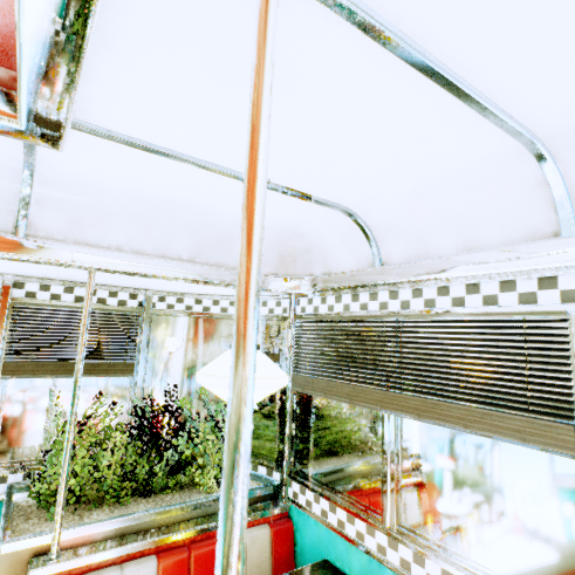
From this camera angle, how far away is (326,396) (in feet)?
8.80

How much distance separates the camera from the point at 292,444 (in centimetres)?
300

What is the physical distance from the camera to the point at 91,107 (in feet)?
4.29

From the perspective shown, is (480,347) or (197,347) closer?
(480,347)

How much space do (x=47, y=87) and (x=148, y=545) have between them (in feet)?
8.13

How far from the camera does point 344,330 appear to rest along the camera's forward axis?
103 inches

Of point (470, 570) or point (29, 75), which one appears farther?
point (470, 570)

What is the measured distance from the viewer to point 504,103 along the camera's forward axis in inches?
46.4

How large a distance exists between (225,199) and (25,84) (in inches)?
46.2

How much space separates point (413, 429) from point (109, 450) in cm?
199

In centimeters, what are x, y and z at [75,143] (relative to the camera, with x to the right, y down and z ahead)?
(-90, -62, 158)

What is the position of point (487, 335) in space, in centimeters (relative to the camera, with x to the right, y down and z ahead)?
(96, 23, 180)

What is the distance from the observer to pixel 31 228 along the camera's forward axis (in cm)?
199

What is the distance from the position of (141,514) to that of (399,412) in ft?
5.71

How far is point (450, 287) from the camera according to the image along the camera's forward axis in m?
2.02

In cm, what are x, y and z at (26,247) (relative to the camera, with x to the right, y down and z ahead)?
(-137, -21, 196)

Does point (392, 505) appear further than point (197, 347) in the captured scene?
No

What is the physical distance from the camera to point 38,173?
1849 mm

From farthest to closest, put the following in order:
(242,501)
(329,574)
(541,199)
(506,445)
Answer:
1. (329,574)
2. (506,445)
3. (541,199)
4. (242,501)

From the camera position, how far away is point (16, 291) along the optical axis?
286 cm

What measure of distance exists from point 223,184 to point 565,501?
2066mm

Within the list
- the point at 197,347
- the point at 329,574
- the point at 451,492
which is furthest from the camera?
the point at 197,347

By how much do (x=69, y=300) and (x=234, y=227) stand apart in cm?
160
